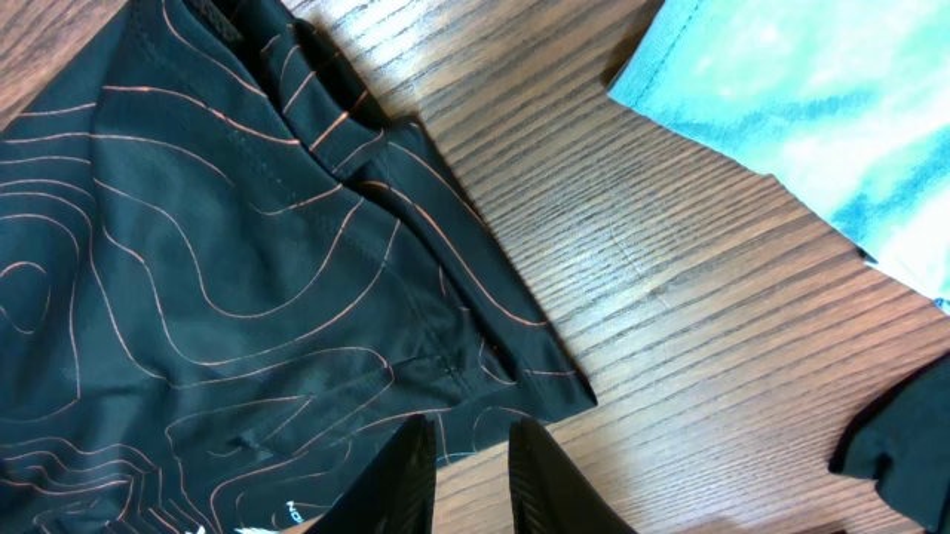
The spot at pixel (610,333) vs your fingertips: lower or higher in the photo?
higher

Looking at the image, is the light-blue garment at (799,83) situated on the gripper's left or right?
right

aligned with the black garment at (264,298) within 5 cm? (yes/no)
no

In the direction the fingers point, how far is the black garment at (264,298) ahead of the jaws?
about 8.4 cm

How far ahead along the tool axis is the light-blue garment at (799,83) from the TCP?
about 7.7 cm

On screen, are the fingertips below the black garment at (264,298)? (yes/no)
yes

